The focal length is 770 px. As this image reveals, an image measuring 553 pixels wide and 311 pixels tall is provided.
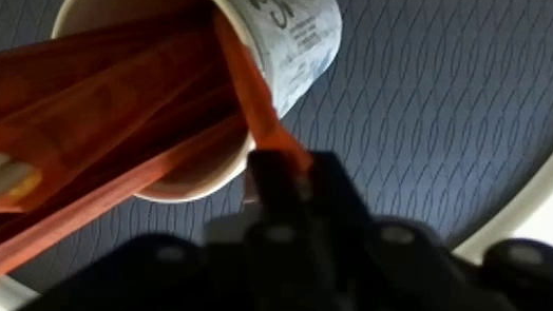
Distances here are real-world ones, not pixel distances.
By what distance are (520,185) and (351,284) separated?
1.220ft

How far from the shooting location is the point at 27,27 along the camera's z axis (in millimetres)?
351

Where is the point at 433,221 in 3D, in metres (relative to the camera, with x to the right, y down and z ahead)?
(0.089, 0.038, 0.474)

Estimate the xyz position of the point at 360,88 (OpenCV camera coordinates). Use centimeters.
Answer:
(4.3, -3.6, 42.5)

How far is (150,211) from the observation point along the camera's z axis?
1.314ft

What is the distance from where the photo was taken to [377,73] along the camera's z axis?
425 mm

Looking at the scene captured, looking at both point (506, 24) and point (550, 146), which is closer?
point (506, 24)

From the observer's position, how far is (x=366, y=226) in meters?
0.138

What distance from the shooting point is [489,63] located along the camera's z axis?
446 millimetres

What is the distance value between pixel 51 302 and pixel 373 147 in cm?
34.7

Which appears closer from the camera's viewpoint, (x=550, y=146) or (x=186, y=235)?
(x=186, y=235)

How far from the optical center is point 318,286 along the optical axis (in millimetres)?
110

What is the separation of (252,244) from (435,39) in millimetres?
324

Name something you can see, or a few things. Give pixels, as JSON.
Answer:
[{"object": "orange-red paper packets", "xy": [70, 105]}, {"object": "cup", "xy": [297, 25]}]

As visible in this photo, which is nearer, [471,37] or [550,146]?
[471,37]

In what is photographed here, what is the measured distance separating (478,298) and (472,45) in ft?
1.137

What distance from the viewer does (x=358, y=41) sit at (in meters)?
0.414

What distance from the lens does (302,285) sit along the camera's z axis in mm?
110
